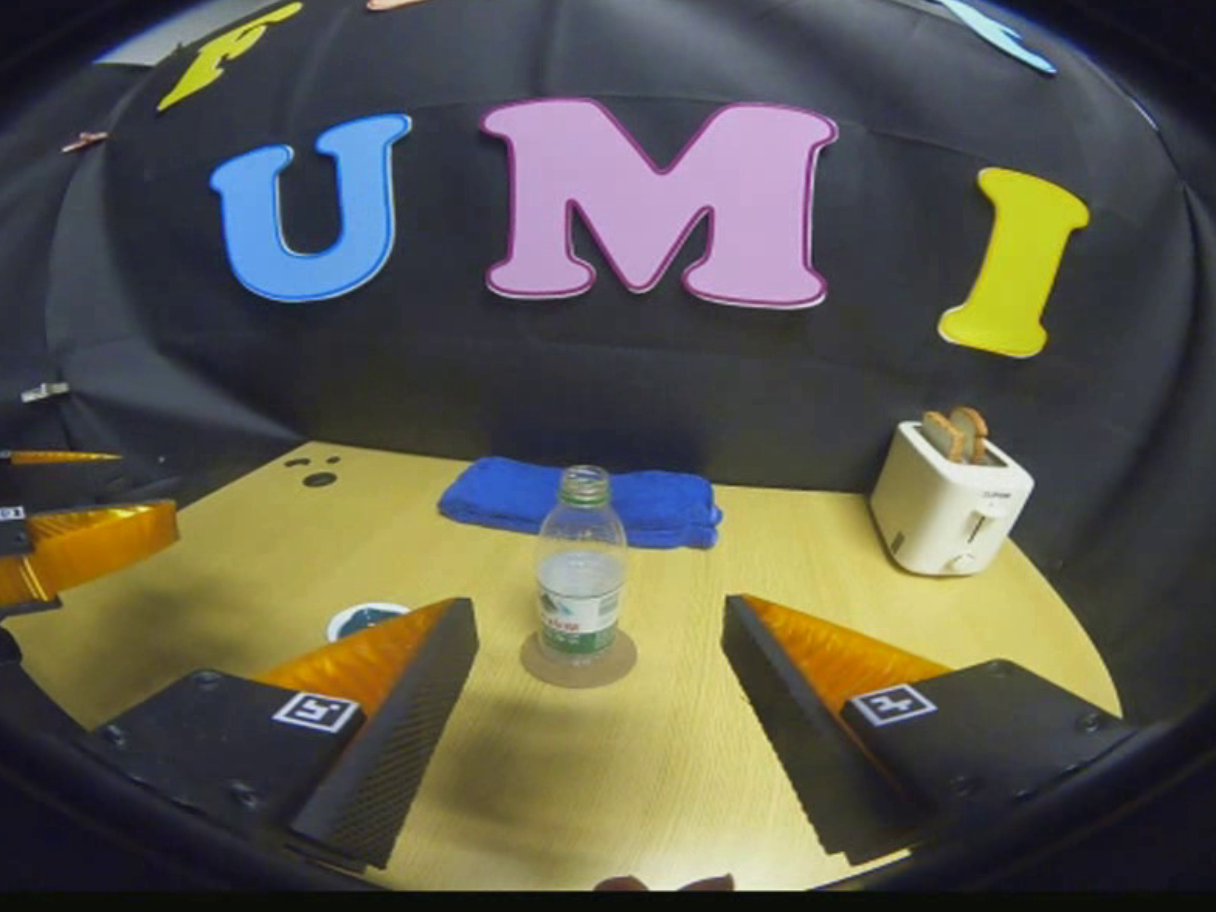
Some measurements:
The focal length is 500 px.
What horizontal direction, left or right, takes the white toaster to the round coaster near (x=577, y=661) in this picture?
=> left
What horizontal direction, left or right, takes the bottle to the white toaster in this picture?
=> right
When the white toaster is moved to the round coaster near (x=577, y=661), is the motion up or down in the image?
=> down
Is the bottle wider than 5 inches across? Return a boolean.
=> false
